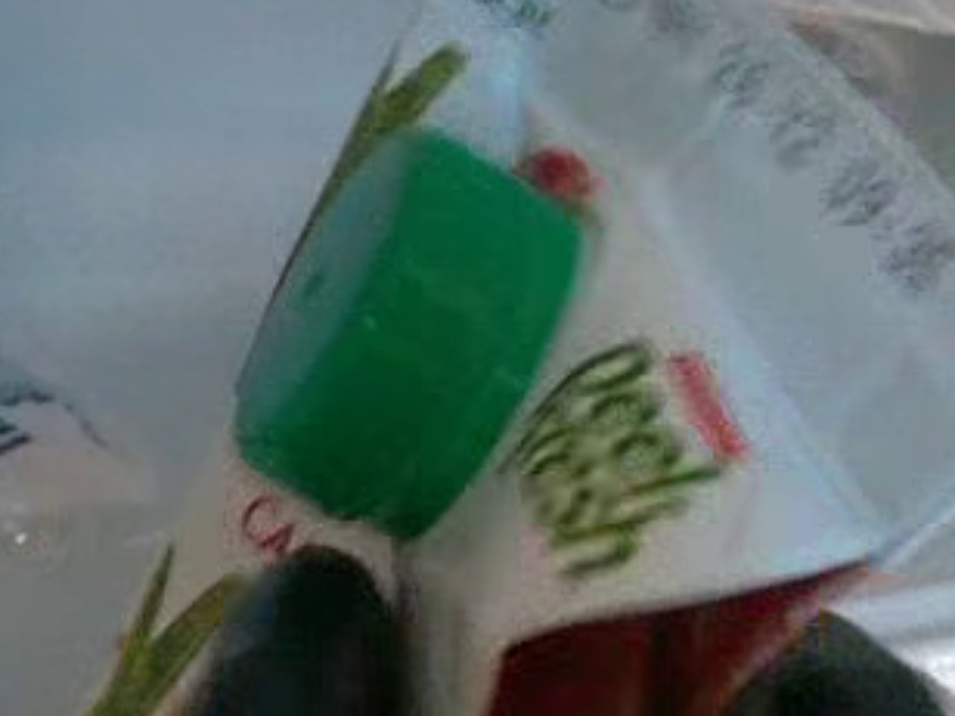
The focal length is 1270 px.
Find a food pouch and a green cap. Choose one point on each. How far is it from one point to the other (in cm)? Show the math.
Food pouch: at (640, 348), depth ≈ 7.8 cm
Green cap: at (417, 305), depth ≈ 7.8 cm
Difference across the image ≈ 1.4 cm
Depth difference = 7.8 - 7.8 = 0.0 cm
Distance = √(difference across the image² + depth difference²) = √(1.4² + 0.0²) = 1.4 cm
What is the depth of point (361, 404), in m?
0.08
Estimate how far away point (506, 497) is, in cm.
7.8
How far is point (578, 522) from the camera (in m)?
0.07
